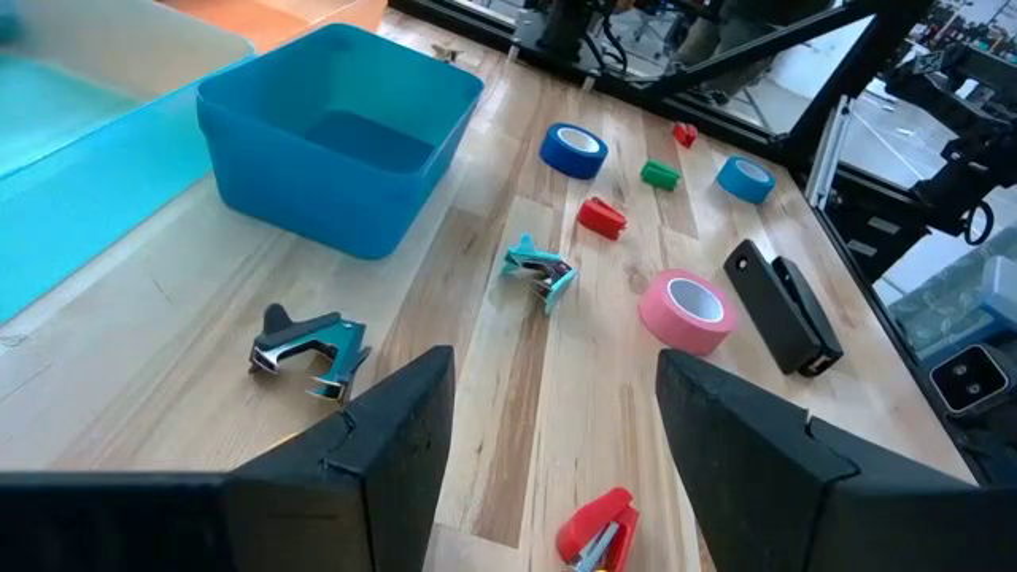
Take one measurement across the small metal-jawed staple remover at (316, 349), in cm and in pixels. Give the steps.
Real span ≈ 4.4 cm
Edge pixels: (262, 330), (358, 365)
Apparent span = √((358 − 262)² + (365 − 330)²) = 102 px
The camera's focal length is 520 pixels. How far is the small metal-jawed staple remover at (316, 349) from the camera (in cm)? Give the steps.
Distance from the camera = focal length × real span ÷ apparent span = 520 × 4.4 ÷ 102 = 22.4 cm
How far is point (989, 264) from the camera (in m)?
0.953
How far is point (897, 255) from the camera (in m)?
0.785
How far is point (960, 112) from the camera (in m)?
0.684
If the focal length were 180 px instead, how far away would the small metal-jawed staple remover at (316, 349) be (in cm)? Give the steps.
Distance from the camera = focal length × real span ÷ apparent span = 180 × 4.4 ÷ 102 = 7.8 cm
